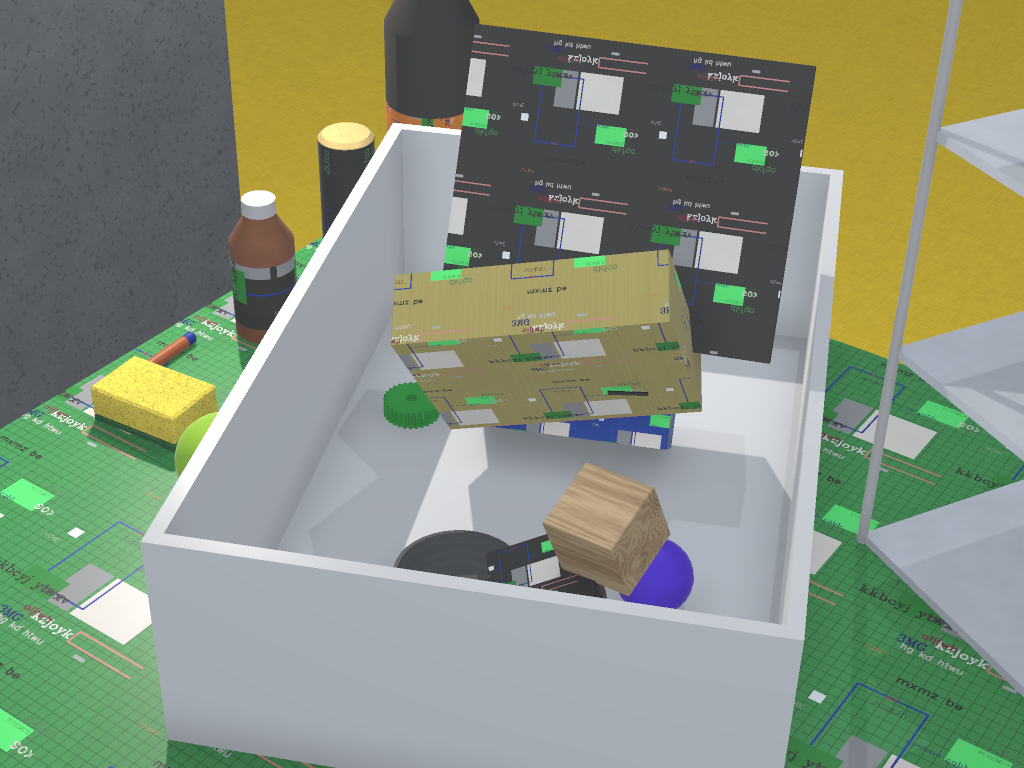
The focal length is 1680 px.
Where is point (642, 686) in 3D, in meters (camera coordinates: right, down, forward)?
(0.078, 0.181, 1.000)

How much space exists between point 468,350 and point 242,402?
171 millimetres

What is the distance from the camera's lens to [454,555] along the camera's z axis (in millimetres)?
1253

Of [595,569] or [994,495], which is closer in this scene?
[595,569]

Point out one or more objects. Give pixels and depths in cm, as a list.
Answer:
- bottle [260,265]: 146.4 cm
- sponge [152,401]: 137.5 cm

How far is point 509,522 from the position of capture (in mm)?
1303

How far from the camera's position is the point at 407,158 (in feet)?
4.95

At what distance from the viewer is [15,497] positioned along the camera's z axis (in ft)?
4.34

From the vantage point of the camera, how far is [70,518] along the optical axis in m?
1.30

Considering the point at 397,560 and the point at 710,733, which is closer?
the point at 710,733

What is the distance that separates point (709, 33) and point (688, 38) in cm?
6.6

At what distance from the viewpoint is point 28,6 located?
1.60 metres

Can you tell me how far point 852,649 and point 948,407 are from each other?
332 millimetres

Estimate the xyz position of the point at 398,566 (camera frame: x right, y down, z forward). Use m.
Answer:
(-0.083, 0.133, 1.220)

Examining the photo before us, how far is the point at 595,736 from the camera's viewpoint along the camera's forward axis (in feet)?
3.38

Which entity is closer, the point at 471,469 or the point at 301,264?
the point at 471,469

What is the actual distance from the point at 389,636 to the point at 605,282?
0.31 meters

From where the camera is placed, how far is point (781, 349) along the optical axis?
1513mm
